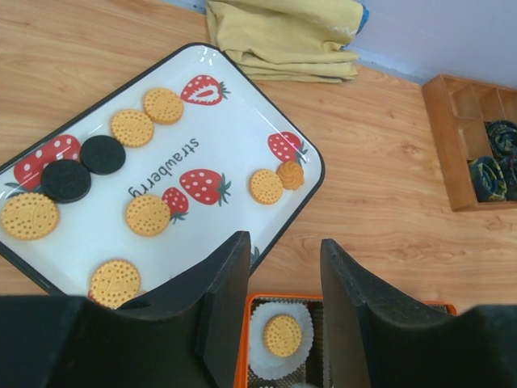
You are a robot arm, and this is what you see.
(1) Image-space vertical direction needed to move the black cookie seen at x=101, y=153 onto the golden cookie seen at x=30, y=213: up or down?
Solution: down
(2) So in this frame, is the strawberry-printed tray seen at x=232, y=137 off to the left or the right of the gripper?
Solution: left
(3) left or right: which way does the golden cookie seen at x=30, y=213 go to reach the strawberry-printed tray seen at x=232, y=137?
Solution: right
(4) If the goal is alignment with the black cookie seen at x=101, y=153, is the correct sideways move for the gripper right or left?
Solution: left
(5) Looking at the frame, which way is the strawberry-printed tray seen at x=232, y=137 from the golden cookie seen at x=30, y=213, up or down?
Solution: up
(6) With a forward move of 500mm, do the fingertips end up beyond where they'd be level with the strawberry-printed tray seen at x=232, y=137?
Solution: Yes.
